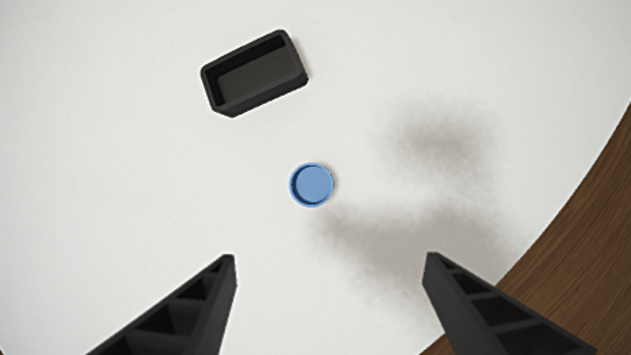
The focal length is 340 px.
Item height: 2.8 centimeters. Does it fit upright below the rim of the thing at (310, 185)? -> No.
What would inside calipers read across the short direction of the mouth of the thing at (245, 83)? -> 3.3 centimeters.
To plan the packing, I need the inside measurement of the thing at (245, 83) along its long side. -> 6.8 centimeters.
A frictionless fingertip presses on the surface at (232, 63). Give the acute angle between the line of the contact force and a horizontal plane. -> 4 degrees.
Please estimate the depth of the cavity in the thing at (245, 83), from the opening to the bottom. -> 2.5 centimeters.
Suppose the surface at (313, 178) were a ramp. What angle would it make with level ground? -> 0 degrees.
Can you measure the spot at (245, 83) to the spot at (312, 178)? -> 9.6 centimeters.
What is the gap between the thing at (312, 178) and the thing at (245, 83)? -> 6.0 centimeters.
